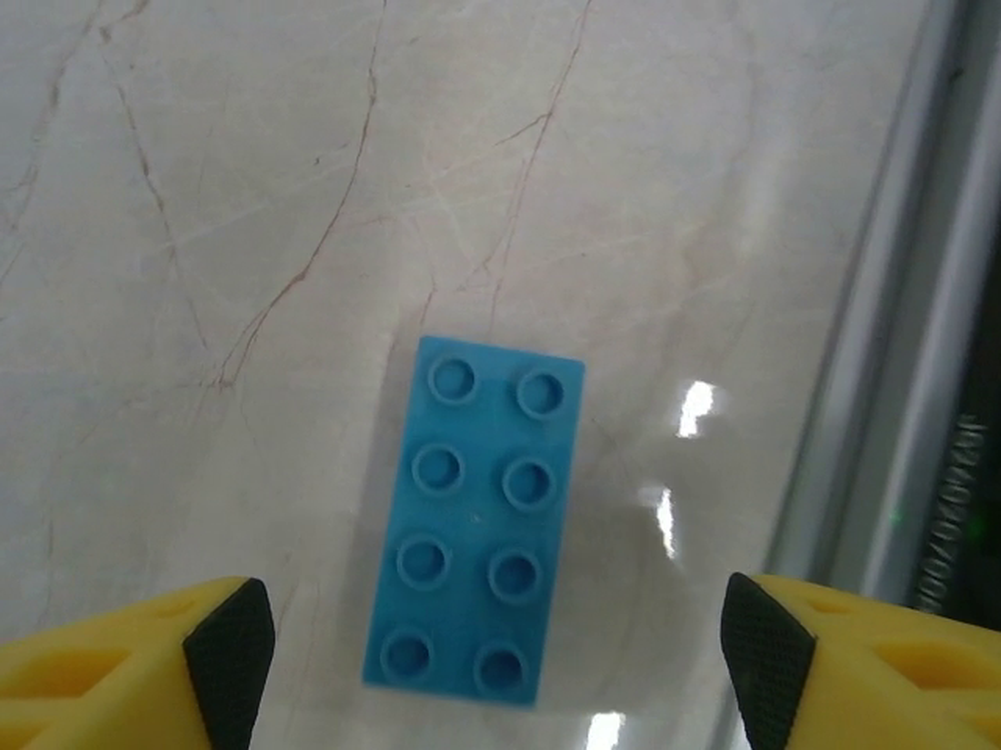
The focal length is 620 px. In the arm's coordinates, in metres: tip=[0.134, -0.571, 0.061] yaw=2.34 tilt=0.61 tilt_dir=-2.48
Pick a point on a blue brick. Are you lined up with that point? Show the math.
Blue brick: pixel (466, 577)
Going straight down, the gripper lands at: (490, 590)
Gap right in the picture ≈ -0.004 m
Gap up in the picture ≈ 0.002 m
Picture right, in the arm's axes = (cos(yaw), sin(yaw)) = (cos(2.34), sin(2.34)) = (-0.696, 0.718)
Picture up, in the arm's axes = (-sin(yaw), cos(yaw)) = (-0.718, -0.696)
Move = gap right × picture right + gap up × picture up = -0.004 × (-0.696, 0.718) + 0.002 × (-0.718, -0.696) = (0.001, -0.004) m
Target = tip + move = (0.134, -0.571) + (0.001, -0.004) = (0.135, -0.575) m
Distance to move = √(0.001² + (-0.004)²) = 0.004 m
Lined up (within 0.02 m)? 0.004 < 0.02, so yes
